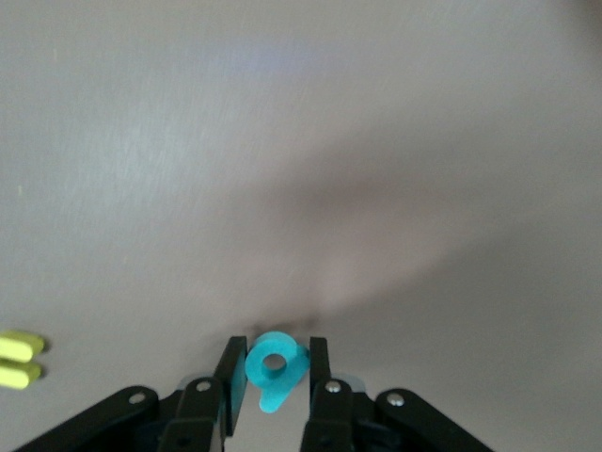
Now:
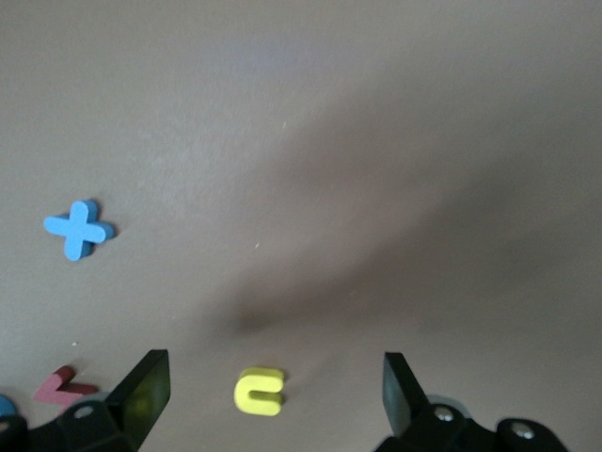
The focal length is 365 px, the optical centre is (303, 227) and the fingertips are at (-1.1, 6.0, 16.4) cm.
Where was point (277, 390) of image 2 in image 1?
[28, 358]
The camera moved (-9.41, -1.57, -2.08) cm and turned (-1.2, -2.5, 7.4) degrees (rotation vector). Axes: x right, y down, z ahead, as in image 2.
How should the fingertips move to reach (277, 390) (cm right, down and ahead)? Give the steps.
Same point in image 1: (28, 358)
Lens distortion: small
With the camera's turn undone = (28, 358) rotated by (1.2, 2.5, -7.4) degrees = (72, 378)
Shift in x = 72 - 277 = -205 px
Pixels from centre = 72 - 303 = -231 px
Depth = (focal length × move right - pixels from centre × move ahead) / shift = (365 × (-9.41) - (-231) × (-2.08)) / (-205) = (-3434.65 - 480.48) / (-205) = -3915.13 / (-205) = 19.1 cm
Right of the camera = (x - centre x) × depth / focal length = (277 - 303) × 19.1 / 365 = -1.4 cm
Down from the camera = (y - centre y) × depth / focal length = (390 - 227) × 19.1 / 365 = 8.5 cm
From the fingertips = (right, down, depth) - fingertips = (-1.4, 8.5, 19.1) - (-1.1, 6.0, 16.4) = (-0.3, 2.5, 2.7) cm
Between the fingers? no
